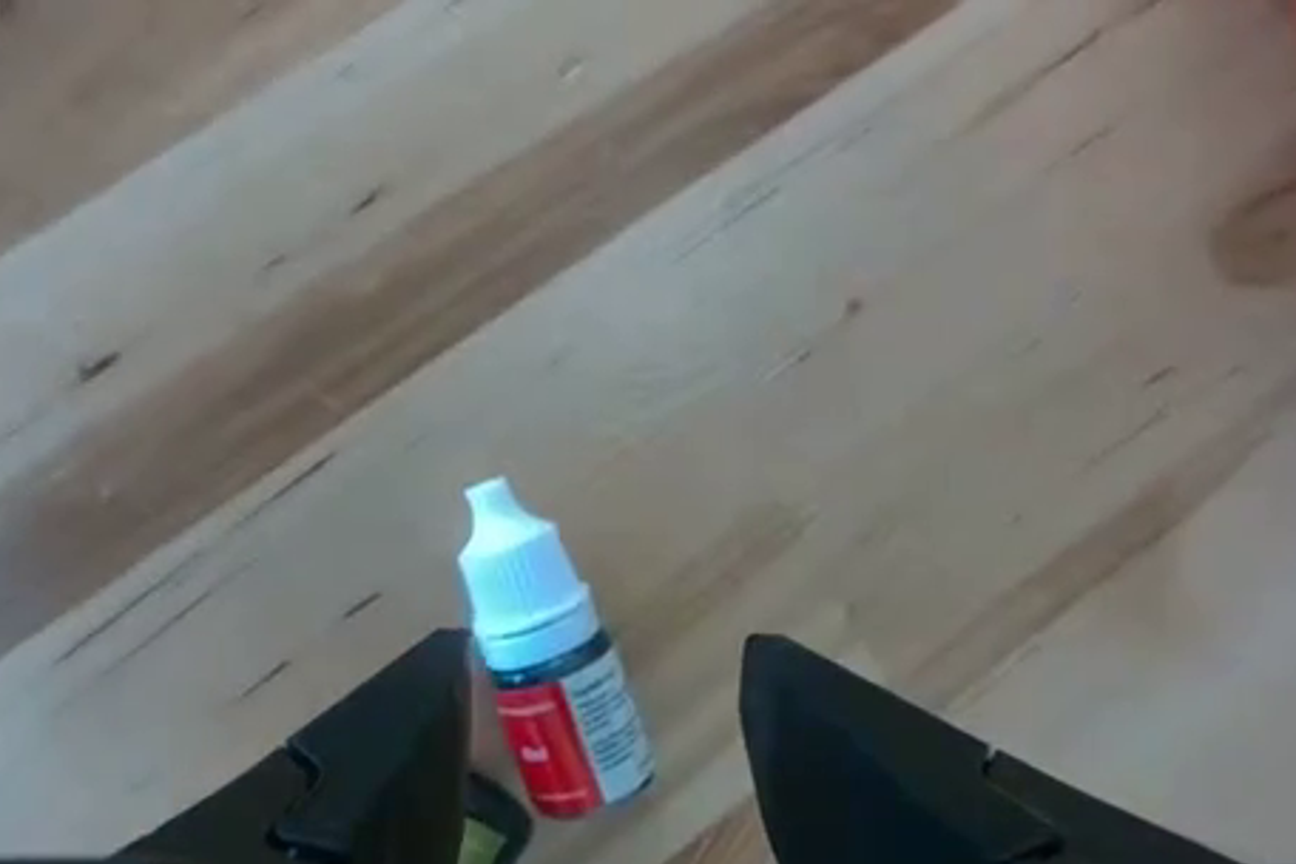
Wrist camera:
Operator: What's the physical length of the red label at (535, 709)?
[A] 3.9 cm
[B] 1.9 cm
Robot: [B] 1.9 cm
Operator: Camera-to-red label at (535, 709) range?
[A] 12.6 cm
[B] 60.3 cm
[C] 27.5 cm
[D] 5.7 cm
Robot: [A] 12.6 cm
